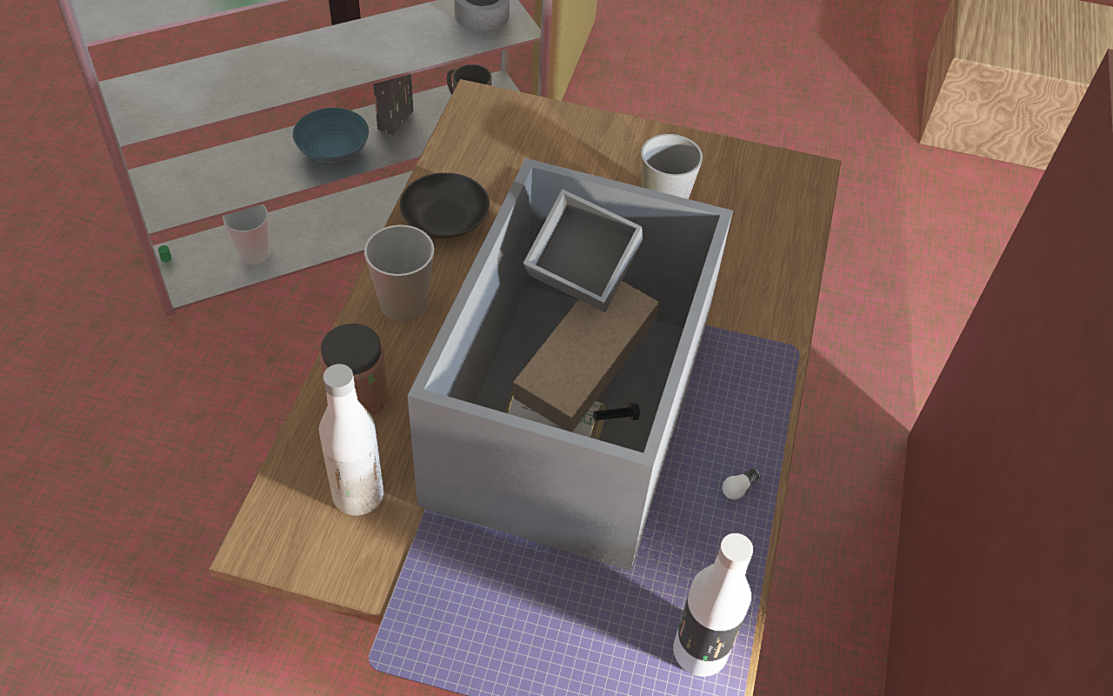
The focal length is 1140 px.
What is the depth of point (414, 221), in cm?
161.6
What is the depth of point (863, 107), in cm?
284.8
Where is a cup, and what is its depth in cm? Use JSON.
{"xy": [401, 258], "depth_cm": 151.4}
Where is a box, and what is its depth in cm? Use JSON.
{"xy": [583, 356], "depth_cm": 133.1}
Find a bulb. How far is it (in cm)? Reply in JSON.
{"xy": [740, 484], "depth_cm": 135.0}
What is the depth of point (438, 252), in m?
1.595
